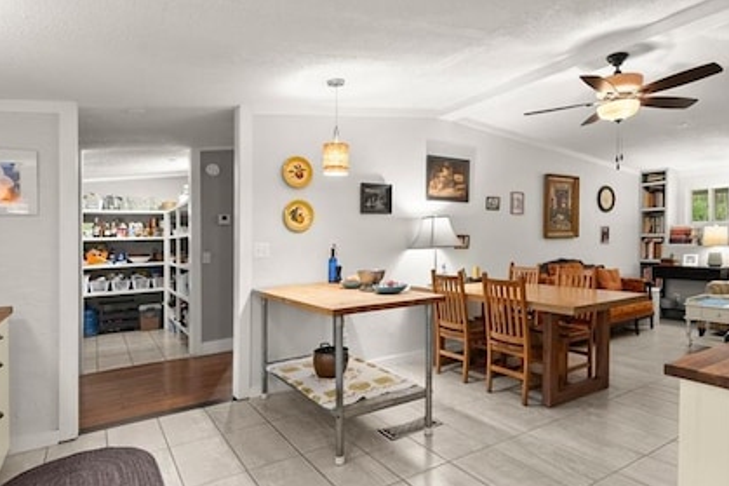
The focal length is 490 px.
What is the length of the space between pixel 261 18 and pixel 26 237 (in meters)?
2.15

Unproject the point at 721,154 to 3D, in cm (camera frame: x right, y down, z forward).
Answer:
(469, -117, 595)

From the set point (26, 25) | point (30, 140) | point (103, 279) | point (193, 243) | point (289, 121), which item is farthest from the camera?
point (103, 279)

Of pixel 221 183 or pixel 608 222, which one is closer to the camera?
pixel 221 183

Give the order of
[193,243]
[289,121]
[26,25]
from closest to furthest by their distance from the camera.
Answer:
[26,25], [289,121], [193,243]

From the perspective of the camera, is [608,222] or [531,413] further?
[608,222]

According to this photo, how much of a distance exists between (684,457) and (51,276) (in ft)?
11.5

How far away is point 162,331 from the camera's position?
6448mm

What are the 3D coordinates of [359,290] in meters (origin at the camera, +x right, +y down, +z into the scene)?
(-0.02, 0.34, 3.60)

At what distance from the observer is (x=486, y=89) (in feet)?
12.4

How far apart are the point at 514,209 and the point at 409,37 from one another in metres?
3.52

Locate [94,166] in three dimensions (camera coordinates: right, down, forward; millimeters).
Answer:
(-3333, -972, 6489)

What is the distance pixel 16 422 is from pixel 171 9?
2689 millimetres

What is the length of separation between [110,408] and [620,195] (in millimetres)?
6797

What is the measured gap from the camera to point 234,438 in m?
3.19

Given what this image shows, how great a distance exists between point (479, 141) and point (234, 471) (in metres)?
3.95

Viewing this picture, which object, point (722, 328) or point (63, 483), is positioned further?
point (722, 328)

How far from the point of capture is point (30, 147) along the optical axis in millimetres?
3231

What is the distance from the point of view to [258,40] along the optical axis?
2.49 meters

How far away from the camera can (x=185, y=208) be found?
5.65 meters

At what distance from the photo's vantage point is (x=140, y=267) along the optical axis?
6731mm

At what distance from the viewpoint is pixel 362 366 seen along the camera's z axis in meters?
3.62

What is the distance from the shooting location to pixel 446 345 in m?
5.09
